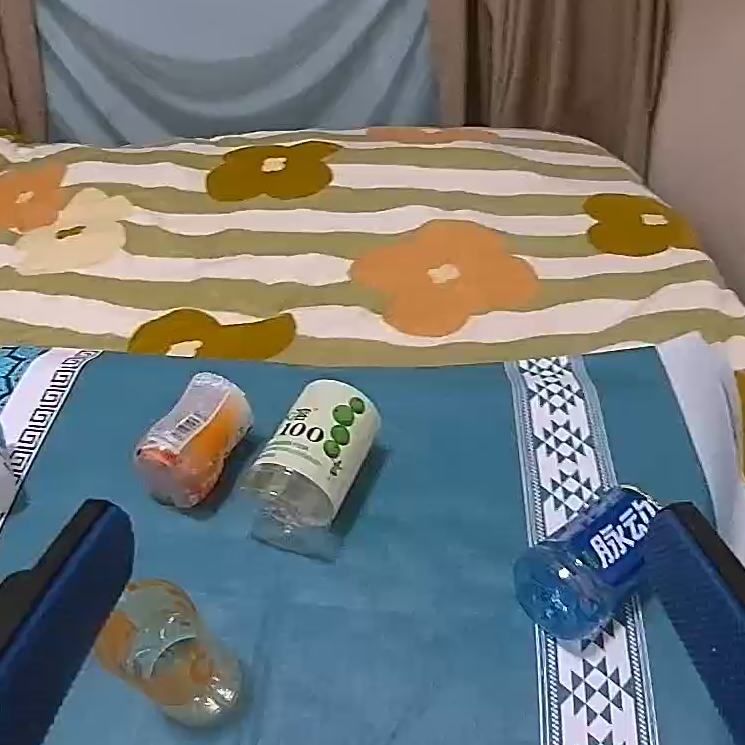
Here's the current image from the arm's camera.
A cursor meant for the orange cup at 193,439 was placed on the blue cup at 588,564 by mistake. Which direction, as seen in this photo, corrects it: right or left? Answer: Left
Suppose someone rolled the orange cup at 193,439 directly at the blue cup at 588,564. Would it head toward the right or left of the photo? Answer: Right
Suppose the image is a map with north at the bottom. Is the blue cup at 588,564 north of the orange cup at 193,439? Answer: Yes
